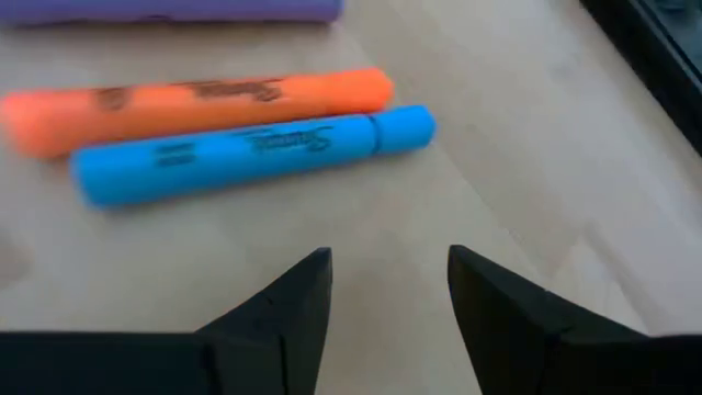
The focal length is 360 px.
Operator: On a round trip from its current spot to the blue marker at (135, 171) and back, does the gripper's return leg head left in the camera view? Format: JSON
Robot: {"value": "no"}
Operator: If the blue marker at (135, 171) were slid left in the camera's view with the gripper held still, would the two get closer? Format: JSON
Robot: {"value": "no"}
